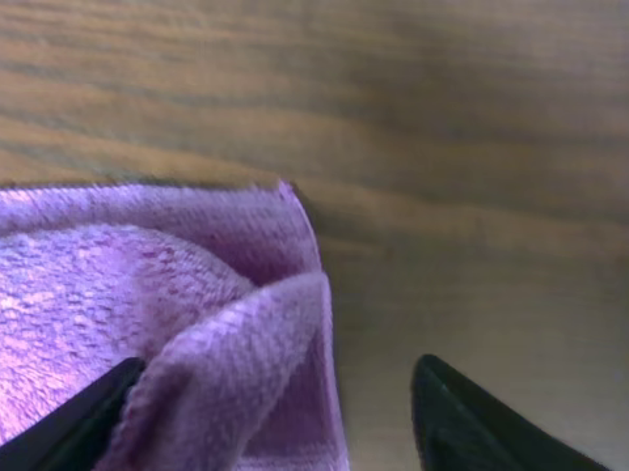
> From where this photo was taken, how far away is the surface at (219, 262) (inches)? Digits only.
5.7
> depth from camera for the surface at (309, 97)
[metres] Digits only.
0.159
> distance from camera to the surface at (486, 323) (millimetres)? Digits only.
156
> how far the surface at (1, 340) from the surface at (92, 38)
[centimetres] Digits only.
11.0
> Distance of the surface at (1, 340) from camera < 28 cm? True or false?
true
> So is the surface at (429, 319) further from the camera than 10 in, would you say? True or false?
false
